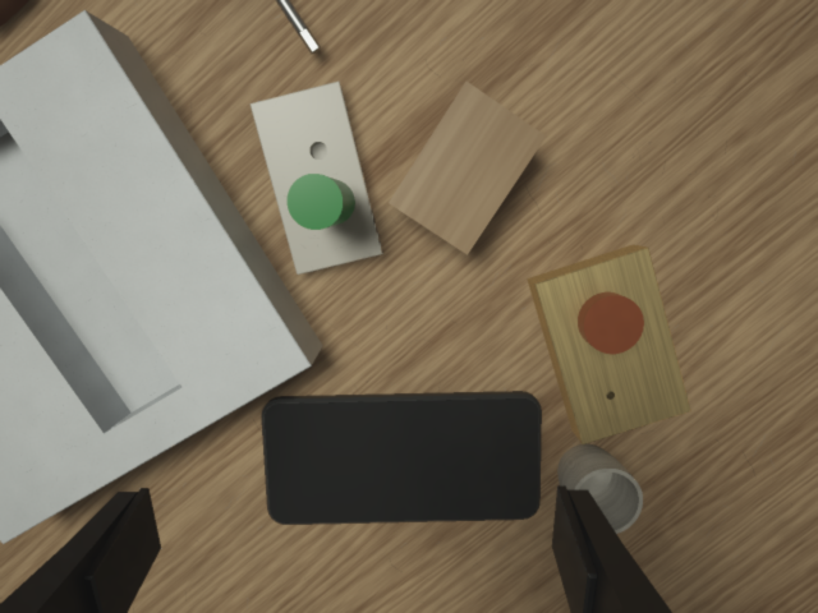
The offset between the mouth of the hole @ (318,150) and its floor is 0.8 cm.
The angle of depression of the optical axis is 80 deg.
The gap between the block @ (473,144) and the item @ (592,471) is 12.3 cm.
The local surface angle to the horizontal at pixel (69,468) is 0 deg.
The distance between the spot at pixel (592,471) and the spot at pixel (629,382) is 4.8 cm.
